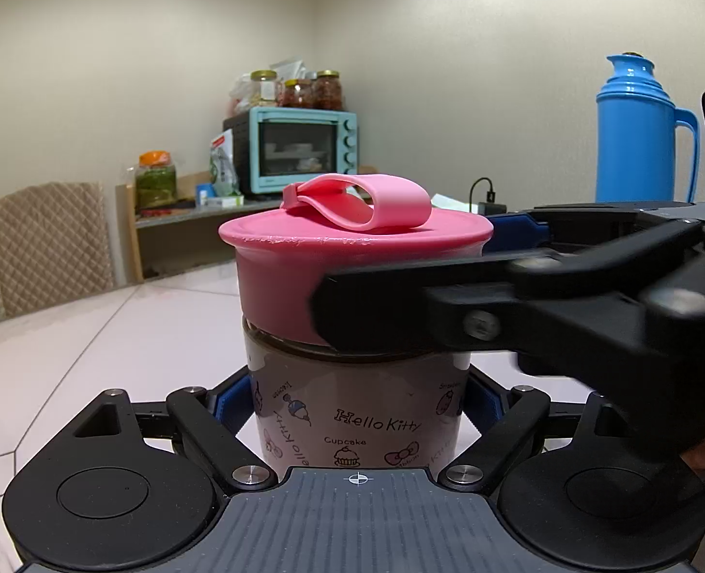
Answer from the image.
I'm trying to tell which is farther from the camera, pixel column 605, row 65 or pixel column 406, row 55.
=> Pixel column 406, row 55.
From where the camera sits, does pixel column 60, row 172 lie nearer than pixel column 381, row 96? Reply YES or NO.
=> YES.
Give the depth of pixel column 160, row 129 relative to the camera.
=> Approx. 1039 mm.
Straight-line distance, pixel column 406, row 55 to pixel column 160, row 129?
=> Approx. 872 mm.
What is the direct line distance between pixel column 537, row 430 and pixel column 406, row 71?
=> Approx. 1244 mm.
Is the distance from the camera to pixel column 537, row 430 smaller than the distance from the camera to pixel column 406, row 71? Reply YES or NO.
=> YES.
